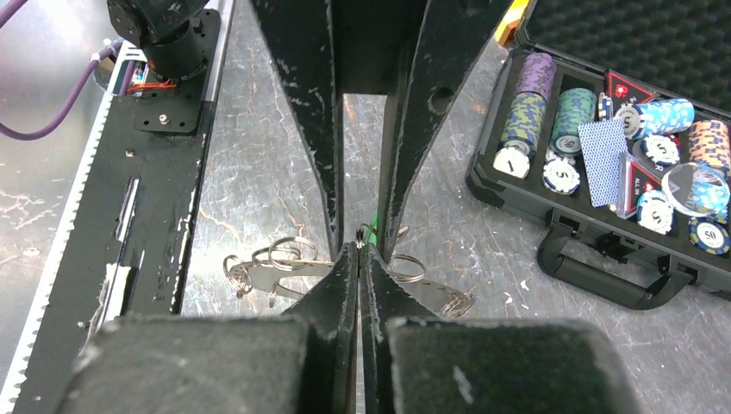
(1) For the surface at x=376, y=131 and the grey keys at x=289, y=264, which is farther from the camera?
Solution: The surface at x=376, y=131.
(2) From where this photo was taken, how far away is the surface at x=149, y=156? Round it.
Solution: ~16in.
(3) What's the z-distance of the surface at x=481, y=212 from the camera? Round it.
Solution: ~17in.
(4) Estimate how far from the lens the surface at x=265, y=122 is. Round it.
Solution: ~18in.
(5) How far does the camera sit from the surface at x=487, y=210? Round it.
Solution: ~17in.
